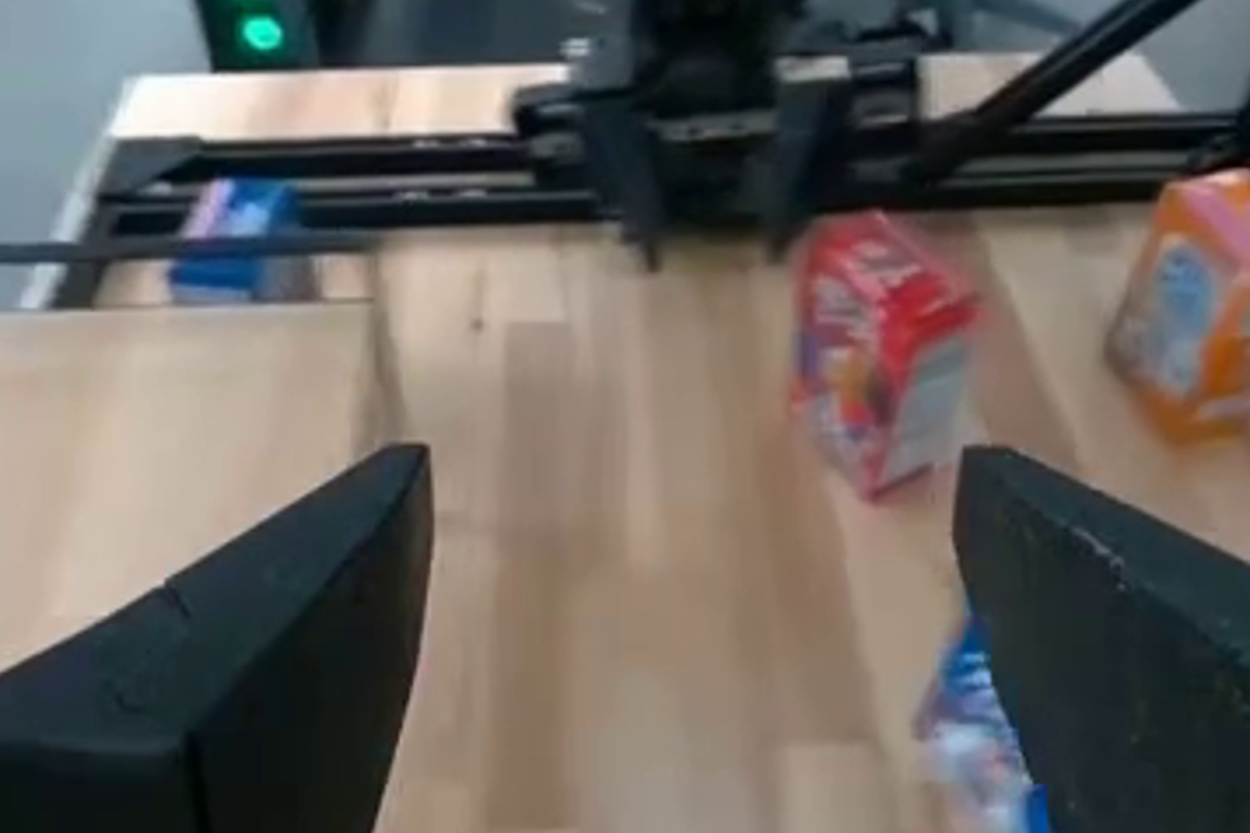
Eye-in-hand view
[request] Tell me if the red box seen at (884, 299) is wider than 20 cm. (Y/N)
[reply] N
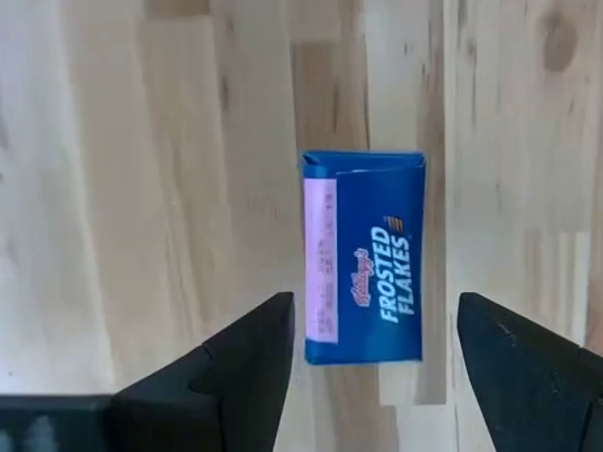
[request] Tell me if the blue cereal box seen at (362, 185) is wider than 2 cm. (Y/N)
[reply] Y
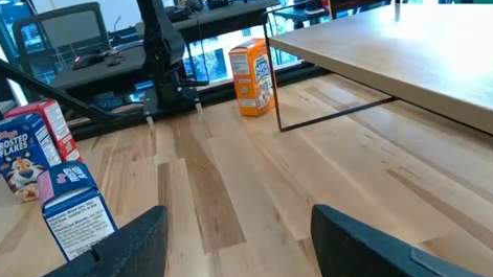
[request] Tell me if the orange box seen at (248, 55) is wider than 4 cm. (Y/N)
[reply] Y
